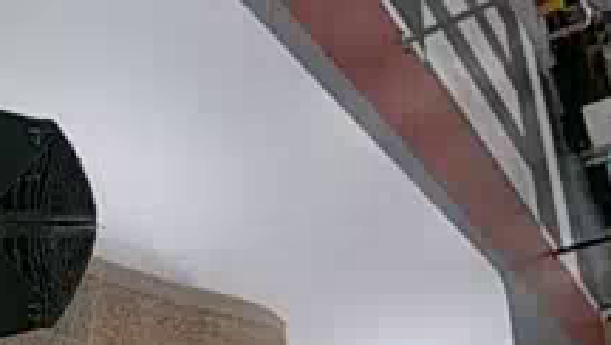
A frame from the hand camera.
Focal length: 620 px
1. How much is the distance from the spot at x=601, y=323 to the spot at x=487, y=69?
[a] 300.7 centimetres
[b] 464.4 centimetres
a
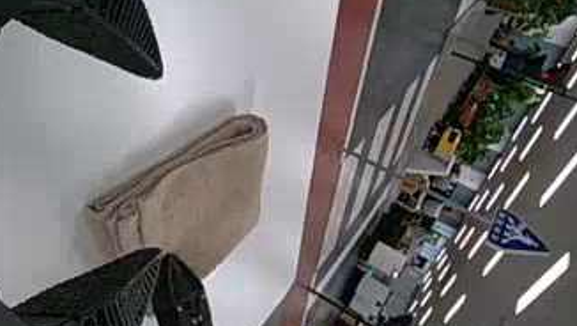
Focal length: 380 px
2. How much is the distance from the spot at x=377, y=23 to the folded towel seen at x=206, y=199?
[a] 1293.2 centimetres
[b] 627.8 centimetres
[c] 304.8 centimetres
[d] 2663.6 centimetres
c
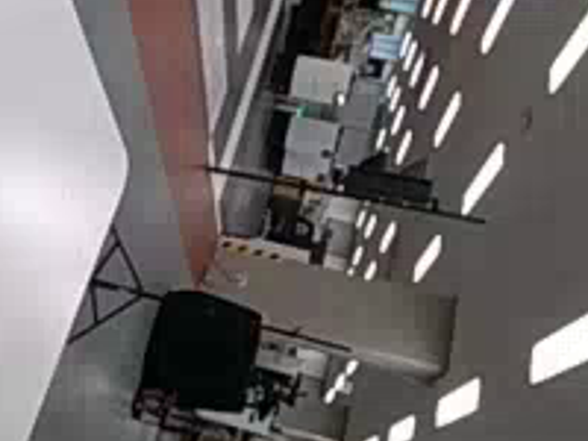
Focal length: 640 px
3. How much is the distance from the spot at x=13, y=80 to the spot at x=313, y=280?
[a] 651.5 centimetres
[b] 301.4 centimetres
a
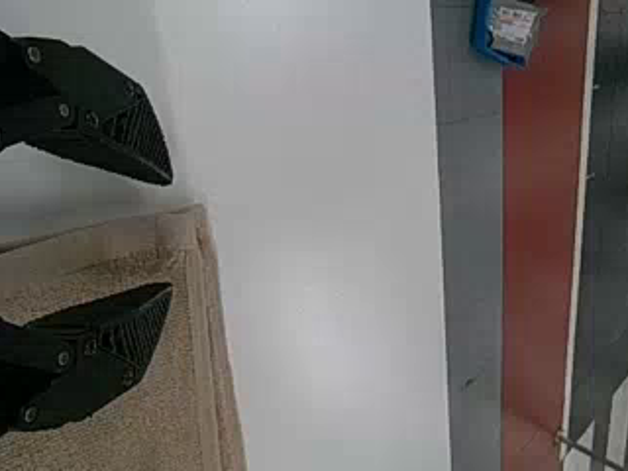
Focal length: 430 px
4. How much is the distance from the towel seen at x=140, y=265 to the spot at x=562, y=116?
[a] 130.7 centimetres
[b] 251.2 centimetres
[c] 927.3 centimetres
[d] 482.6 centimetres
b
